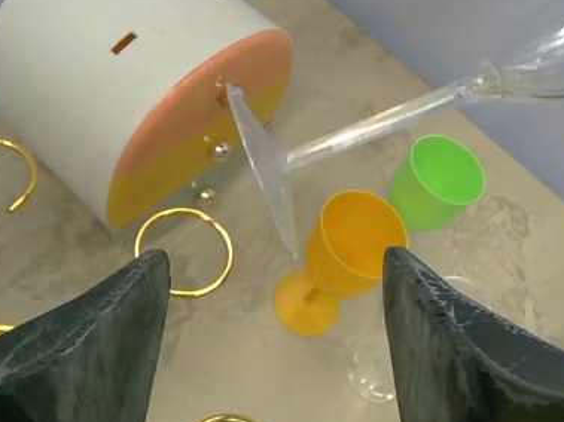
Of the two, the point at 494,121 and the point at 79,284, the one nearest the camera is the point at 79,284.
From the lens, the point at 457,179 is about 61 cm away.
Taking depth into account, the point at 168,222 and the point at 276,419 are 23 cm apart.
